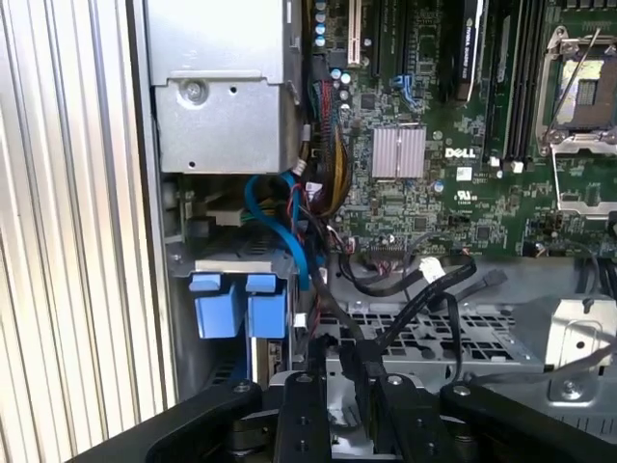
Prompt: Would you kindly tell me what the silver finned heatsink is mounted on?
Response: The silver finned heatsink is mounted on the green circuit board.

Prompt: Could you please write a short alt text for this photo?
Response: A black robot gripper reaches into an open desktop computer, with its circuit board, cables and metal casing in view.

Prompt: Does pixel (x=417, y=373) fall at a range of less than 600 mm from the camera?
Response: Yep

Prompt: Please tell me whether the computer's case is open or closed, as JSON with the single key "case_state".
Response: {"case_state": "open"}

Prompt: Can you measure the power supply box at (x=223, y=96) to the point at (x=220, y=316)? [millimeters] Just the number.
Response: 123

